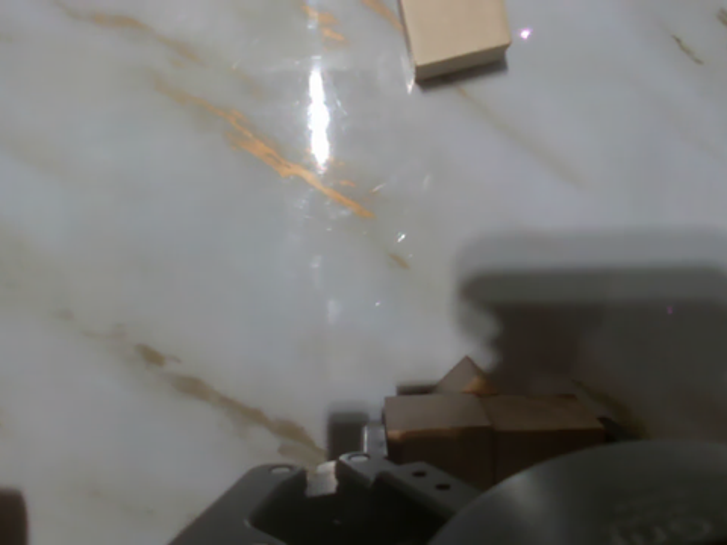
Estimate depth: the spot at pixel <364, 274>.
I'd estimate 244 millimetres.
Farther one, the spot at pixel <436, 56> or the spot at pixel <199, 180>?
The farther one is the spot at pixel <199, 180>.
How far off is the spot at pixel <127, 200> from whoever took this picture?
245 millimetres, roughly.
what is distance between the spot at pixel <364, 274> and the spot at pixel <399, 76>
approx 70 millimetres
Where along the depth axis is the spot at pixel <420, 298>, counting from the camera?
It's about 244 millimetres away.
